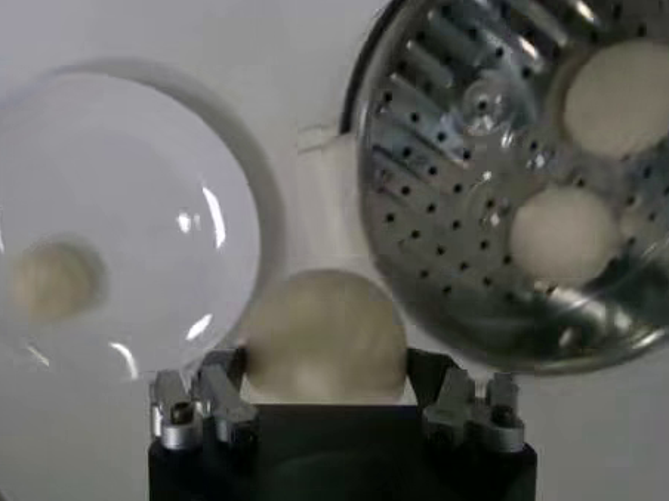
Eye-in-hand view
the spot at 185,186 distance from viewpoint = 47.8 cm
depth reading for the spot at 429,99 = 35.0 cm
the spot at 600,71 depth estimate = 33.6 cm
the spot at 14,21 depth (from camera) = 41.6 cm
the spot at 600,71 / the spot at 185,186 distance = 36.3 cm
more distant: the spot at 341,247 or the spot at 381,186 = the spot at 381,186
